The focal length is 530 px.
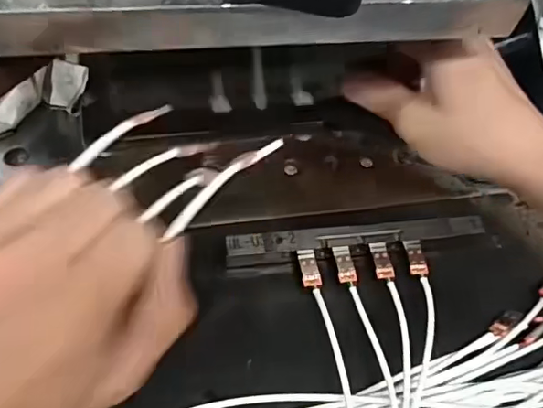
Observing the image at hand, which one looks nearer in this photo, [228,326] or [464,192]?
[228,326]

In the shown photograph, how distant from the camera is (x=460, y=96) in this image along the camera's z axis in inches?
11.37

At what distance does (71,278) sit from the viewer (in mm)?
186

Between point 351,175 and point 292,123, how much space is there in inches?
2.37

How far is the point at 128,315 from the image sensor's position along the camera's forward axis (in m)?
0.198

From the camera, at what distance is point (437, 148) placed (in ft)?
0.976

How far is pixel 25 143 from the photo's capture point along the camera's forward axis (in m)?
0.379

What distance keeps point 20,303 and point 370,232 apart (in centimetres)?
23.3

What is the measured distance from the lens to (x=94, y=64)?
0.400 metres

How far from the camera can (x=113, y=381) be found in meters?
0.201

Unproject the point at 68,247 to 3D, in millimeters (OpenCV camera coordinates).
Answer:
(-74, 16, 192)

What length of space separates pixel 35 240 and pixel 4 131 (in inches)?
8.38

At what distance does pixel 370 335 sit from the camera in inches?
12.67

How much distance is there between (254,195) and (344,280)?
0.289 ft

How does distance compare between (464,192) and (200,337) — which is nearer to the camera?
(200,337)

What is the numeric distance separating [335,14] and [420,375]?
0.202 metres

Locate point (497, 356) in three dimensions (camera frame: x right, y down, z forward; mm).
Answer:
(137, 92, 328)

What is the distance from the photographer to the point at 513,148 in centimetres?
27.6

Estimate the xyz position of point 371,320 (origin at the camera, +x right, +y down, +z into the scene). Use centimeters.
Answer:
(6.1, 7.1, 32.8)

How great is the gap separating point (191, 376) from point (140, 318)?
120 millimetres
